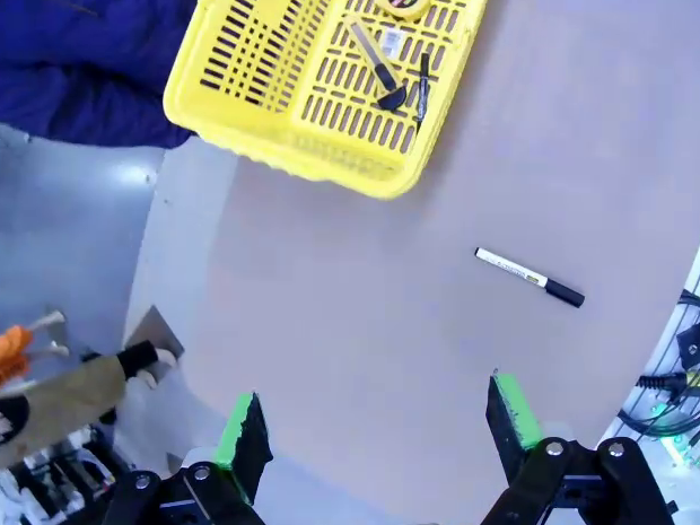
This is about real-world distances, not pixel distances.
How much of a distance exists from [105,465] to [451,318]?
254.6 centimetres

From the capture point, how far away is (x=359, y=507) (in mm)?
1560

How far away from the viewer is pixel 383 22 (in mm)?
453

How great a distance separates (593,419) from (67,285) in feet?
8.795

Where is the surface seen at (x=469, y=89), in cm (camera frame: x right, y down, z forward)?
(13.8, -20.1, 43.2)

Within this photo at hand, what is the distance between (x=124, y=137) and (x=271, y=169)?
0.330 metres

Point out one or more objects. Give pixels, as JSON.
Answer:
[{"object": "tape measure", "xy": [403, 2]}]

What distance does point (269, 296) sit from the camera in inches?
21.69

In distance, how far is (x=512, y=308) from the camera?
17.40 inches

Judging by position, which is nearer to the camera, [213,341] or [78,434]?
[213,341]

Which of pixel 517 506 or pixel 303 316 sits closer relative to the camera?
pixel 517 506

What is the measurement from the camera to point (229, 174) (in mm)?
1602

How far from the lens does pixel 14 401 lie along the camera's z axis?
3.475 ft

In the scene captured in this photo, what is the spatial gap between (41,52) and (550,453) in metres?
0.631

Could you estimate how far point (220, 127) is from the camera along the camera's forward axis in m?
0.335

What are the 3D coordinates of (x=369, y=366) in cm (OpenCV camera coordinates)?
(2.5, 13.2, 50.9)

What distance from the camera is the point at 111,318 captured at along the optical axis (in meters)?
1.975
